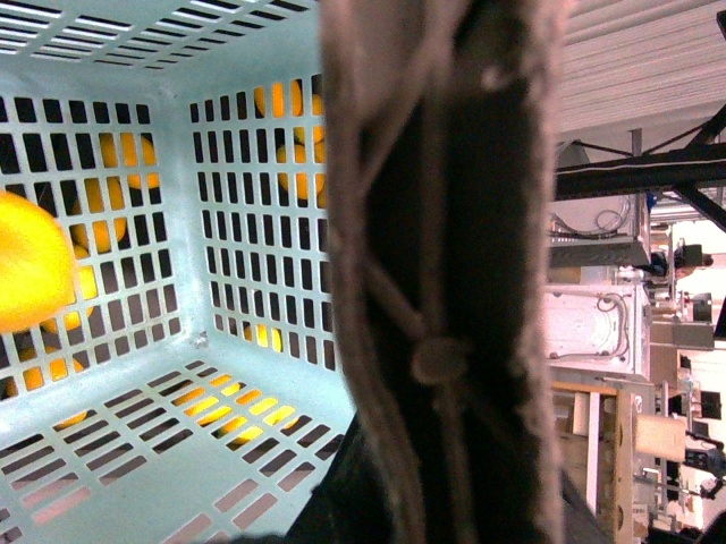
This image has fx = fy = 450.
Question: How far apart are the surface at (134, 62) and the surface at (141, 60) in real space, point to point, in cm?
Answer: 0.7cm

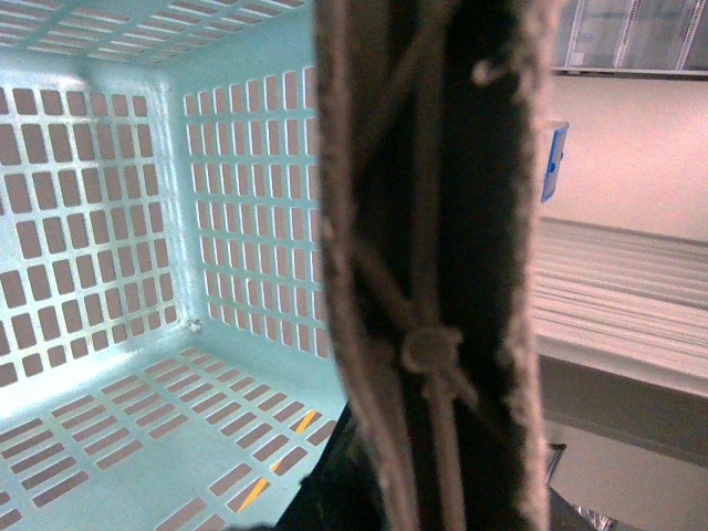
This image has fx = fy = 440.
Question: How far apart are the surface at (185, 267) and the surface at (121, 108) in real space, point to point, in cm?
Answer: 11.6cm

